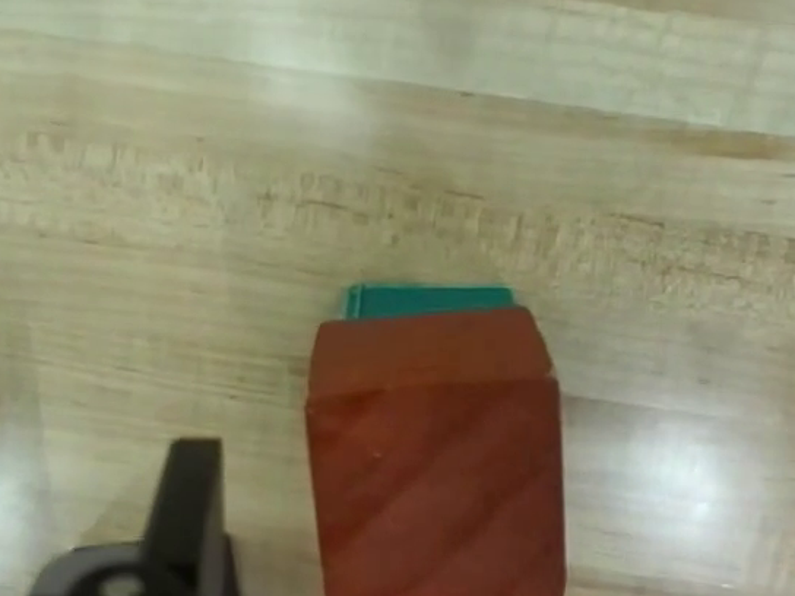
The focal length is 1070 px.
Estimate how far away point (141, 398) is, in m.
0.314
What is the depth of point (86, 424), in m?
0.318
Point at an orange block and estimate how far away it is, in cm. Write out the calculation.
Location: (437, 481)
Opposite edges: (308, 464), (562, 450)
Size in pixels = √((562 - 308)² + (464 - 450)²) = 254 px
Real size ≈ 4.8 cm
Distance from the camera = focal length × real size / size in pixels = 1070 × 4.8 / 254 = 20.2 cm
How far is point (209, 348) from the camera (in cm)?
30.8
